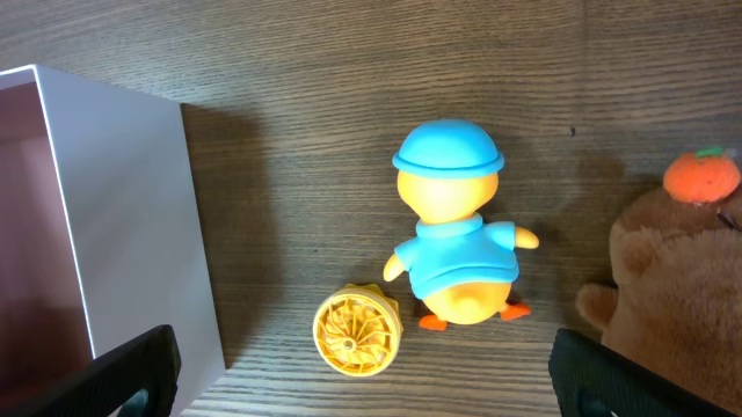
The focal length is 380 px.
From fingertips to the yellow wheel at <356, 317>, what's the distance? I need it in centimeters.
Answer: It's 12.1 centimeters.
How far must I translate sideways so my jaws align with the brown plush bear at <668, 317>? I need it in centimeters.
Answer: Around 11.8 centimeters right.
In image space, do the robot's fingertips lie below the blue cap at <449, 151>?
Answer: Yes.
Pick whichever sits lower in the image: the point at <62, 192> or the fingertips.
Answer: In the image, the fingertips appear lower than the point at <62, 192>.
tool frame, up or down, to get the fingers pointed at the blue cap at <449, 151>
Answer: For pointing at the blue cap at <449, 151>, the required vertical shift in the gripper's own frame is up.
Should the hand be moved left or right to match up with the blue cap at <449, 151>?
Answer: The blue cap at <449, 151>? right.
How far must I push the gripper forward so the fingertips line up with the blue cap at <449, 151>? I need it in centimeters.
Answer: Still 9.7 centimeters.
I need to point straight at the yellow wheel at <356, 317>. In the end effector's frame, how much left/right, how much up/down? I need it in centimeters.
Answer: It's 0.7 centimeters left and 7.4 centimeters down in the gripper's frame.
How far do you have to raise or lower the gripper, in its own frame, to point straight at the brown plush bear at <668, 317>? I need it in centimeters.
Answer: Move the gripper 2.9 centimeters down.
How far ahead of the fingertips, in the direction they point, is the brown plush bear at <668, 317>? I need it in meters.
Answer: About 0.044 meters along the axis.
